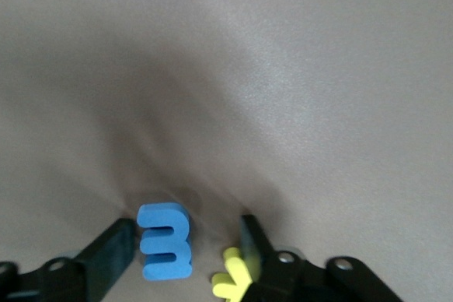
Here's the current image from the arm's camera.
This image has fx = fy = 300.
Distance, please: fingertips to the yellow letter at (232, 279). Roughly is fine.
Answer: That's about 0.04 m.
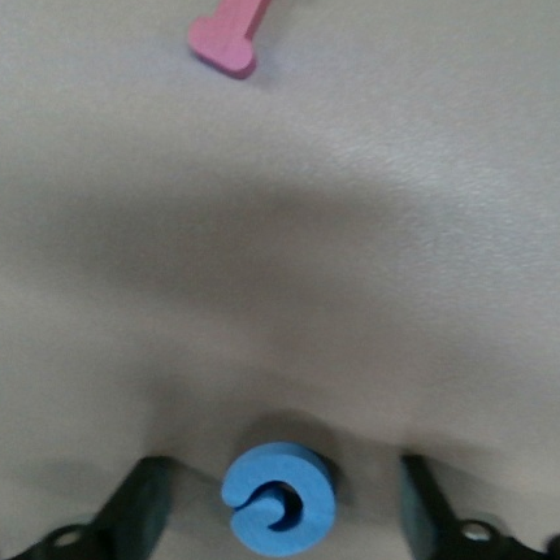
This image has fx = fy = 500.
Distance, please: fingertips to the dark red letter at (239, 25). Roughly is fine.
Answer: That's about 0.13 m.
